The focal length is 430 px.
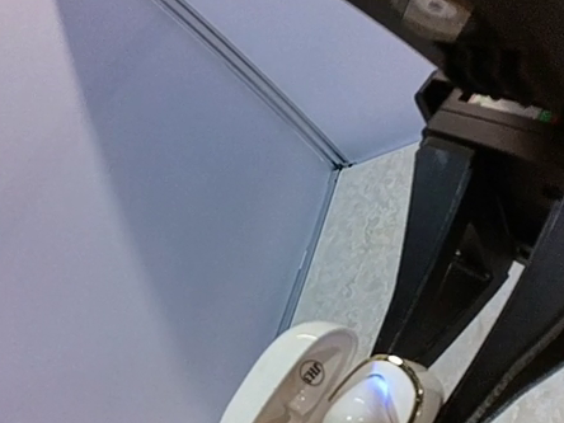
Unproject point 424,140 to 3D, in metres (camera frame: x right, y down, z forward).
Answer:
(0.043, -0.022, 0.125)

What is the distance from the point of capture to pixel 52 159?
578mm

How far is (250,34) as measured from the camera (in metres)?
0.829

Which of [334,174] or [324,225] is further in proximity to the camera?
[334,174]

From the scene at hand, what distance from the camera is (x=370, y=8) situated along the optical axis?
0.068 m

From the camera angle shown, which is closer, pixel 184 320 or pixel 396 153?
pixel 184 320

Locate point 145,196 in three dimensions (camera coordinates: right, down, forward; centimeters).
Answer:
(-22.0, -2.6, 67.5)

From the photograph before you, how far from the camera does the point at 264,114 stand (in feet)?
2.996

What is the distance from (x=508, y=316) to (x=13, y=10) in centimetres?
78.0

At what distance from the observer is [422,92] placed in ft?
0.456

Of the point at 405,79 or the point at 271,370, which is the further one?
the point at 405,79

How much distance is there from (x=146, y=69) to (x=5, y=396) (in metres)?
0.588

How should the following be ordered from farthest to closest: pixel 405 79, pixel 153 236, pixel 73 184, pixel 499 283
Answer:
pixel 405 79 > pixel 153 236 > pixel 73 184 > pixel 499 283

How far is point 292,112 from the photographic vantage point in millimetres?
948

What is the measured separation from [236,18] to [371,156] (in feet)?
1.410

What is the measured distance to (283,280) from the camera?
836 millimetres

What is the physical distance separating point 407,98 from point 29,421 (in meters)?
0.858

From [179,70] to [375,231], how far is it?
1.550ft

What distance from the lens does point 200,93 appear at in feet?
2.640

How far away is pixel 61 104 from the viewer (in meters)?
0.605

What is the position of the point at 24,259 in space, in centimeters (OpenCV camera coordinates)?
(-35.1, 6.2, 51.7)

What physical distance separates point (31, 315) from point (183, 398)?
0.893 feet

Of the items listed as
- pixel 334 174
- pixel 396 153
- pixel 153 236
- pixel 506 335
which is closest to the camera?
pixel 506 335
